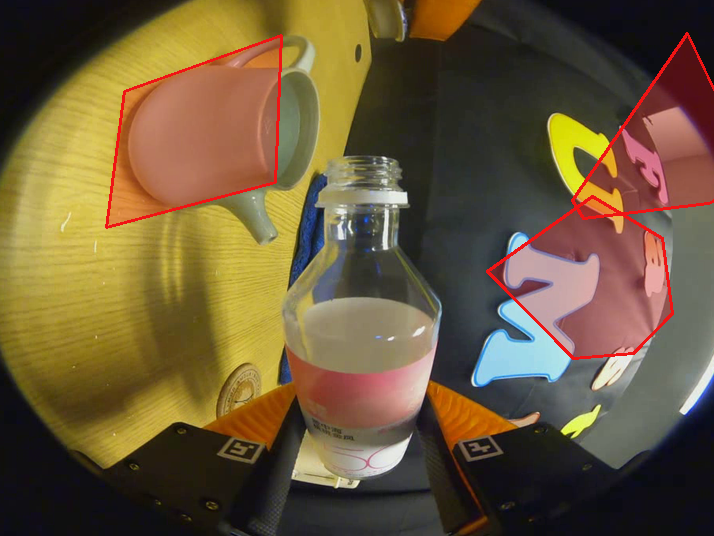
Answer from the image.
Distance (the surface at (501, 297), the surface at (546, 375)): 33.3 centimeters
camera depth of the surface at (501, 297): 45.3 centimeters
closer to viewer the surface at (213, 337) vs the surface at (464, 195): The surface at (213, 337)
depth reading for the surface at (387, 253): 7.9 centimeters
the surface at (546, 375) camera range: 46.6 centimeters
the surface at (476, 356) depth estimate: 48.0 centimeters
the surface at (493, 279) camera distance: 44.9 centimeters
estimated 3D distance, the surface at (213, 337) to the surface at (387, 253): 18.7 centimeters
